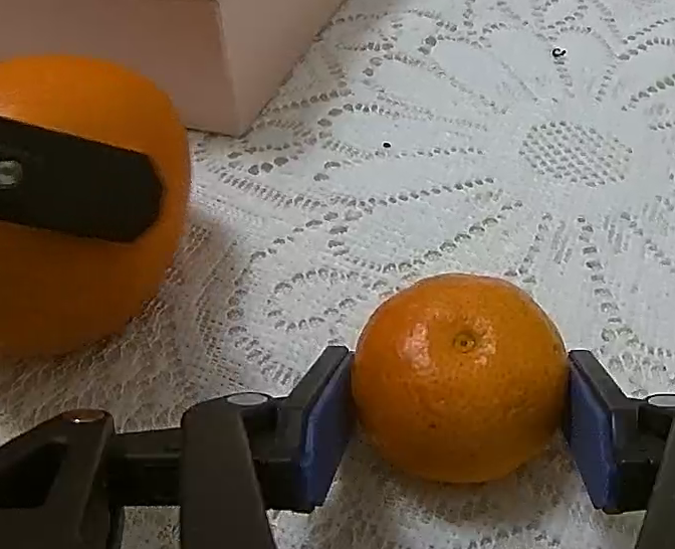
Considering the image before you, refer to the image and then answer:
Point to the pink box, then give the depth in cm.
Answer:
(45, 5), 21.9 cm

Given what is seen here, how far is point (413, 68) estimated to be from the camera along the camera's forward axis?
0.251 meters

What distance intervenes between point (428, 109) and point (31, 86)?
13.0cm

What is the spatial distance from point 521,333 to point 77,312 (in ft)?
0.305

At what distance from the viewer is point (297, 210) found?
0.686ft

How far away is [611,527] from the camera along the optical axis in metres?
0.140

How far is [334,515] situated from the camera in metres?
0.150

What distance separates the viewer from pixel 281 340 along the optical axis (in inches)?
7.09

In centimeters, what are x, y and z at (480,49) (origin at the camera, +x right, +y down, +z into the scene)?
(5.0, -8.0, 25.6)

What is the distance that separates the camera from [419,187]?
21.2 centimetres

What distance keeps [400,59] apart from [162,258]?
0.129 m

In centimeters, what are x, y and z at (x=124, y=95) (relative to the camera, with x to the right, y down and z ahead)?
(-4.8, -3.9, 16.0)

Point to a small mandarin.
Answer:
(459, 387)

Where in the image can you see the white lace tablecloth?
(648, 156)

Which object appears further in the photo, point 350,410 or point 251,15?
point 251,15

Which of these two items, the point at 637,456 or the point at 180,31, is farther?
the point at 180,31

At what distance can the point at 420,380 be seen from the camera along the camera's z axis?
0.120 metres

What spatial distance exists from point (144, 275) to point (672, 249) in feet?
0.442

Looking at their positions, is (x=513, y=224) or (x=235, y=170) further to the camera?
(x=235, y=170)

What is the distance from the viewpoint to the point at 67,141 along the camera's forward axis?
126 mm
